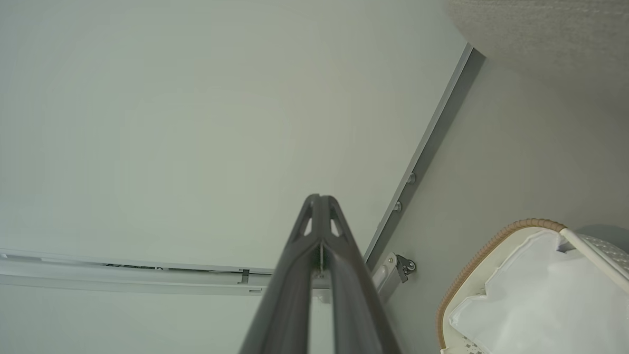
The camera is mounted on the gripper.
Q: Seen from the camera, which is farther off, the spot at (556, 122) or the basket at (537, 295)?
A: spot at (556, 122)
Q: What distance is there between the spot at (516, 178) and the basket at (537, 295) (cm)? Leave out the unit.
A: 22.5
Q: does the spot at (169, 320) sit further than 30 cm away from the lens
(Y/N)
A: Y
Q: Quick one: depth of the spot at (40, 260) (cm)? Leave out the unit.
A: 71.6
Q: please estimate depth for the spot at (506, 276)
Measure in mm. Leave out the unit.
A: 403
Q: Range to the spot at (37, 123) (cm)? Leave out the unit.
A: 53.4
